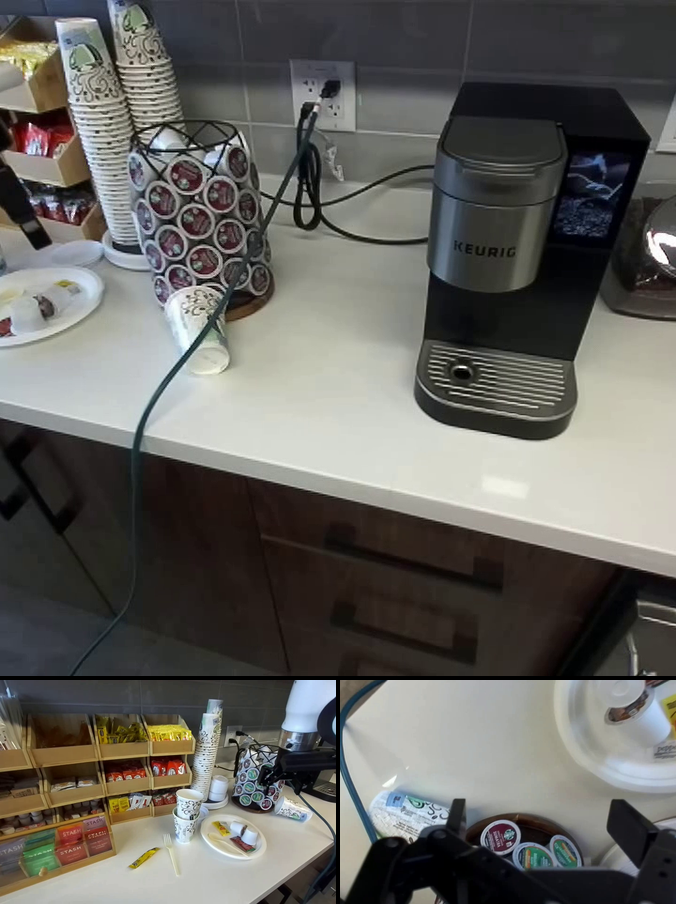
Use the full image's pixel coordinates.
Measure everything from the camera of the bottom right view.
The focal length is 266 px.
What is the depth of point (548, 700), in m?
0.29
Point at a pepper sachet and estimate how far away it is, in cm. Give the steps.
Location: (670, 749)
Edge pixels: (670, 740), (671, 761)
Apparent size = √((671 − 670)² + (761 − 740)²) = 21 px
Physical size ≈ 2.3 cm
Distance from the camera = focal length × physical size / apparent size = 266 × 2.3 / 21 = 29.1 cm
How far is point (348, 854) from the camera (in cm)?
47.4
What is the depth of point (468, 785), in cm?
36.2
